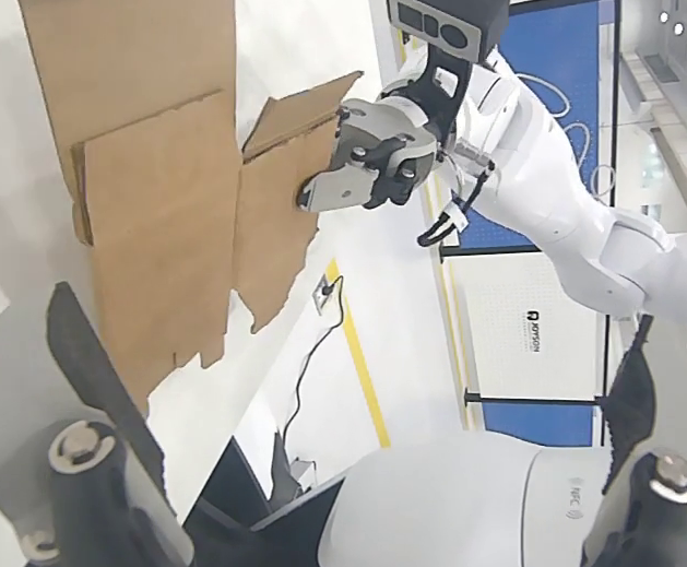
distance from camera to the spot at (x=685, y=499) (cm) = 7.1
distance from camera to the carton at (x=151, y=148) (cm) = 18.6
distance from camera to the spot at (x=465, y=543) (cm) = 40.5
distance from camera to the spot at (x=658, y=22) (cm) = 640.6
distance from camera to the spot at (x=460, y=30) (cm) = 29.2
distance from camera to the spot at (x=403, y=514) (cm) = 45.8
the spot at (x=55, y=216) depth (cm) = 24.5
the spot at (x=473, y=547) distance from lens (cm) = 40.0
